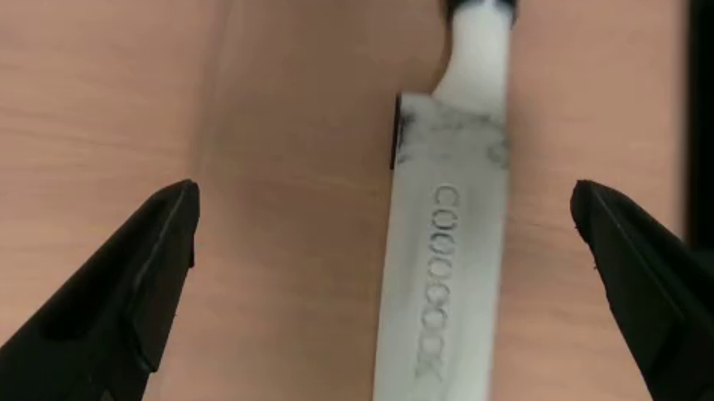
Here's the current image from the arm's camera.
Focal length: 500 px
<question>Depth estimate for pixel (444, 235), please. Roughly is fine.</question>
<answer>8 in</answer>
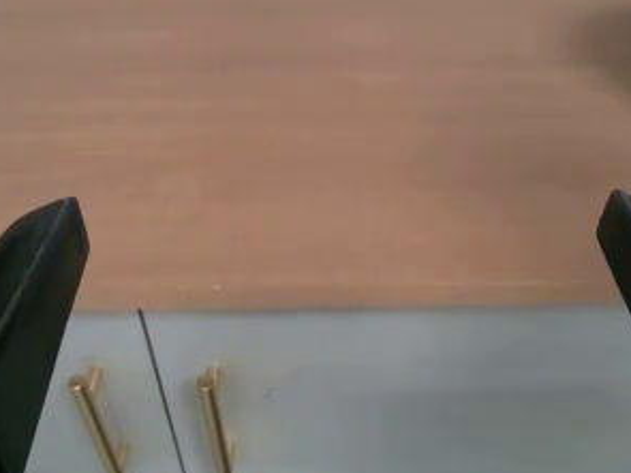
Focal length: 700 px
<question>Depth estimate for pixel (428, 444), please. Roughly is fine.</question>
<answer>21 in</answer>
